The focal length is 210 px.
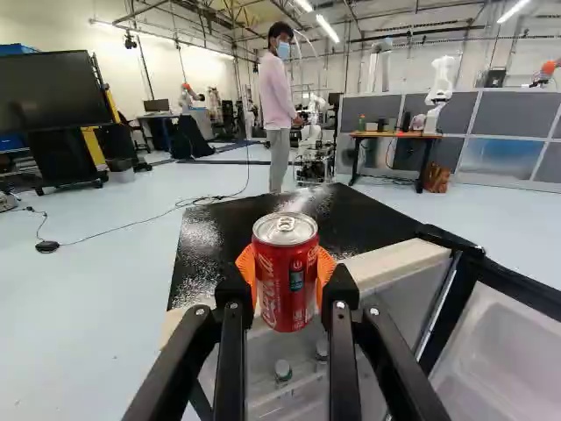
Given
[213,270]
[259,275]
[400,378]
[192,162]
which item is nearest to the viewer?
[400,378]

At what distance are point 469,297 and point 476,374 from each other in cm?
11.9

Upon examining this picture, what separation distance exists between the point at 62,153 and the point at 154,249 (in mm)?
2780

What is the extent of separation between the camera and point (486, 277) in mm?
315

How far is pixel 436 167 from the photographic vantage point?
8.984 feet

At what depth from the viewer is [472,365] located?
327 mm

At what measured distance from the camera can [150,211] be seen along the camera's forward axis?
2.46m

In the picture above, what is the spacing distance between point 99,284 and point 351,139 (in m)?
3.52

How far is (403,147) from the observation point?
10.346 feet

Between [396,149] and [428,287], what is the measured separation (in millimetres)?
3373

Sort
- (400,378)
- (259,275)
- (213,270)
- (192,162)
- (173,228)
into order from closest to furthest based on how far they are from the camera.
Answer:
(400,378) → (259,275) → (213,270) → (173,228) → (192,162)

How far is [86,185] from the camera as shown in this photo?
3.44 metres

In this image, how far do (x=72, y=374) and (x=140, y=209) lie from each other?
202.2 centimetres

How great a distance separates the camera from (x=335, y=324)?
0.12 meters

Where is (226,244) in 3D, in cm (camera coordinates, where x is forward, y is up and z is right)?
(40.6, -4.7, -12.2)

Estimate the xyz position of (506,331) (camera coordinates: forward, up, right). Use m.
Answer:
(0.297, -0.164, 0.318)

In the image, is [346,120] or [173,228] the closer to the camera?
[173,228]

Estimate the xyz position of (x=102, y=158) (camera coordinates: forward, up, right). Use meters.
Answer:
(3.978, 1.195, -3.606)

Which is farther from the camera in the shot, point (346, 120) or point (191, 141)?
point (191, 141)

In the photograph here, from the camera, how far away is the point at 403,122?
2904mm

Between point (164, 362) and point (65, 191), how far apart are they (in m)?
4.66

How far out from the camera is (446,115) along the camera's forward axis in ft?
9.24

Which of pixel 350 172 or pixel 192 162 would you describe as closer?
pixel 350 172
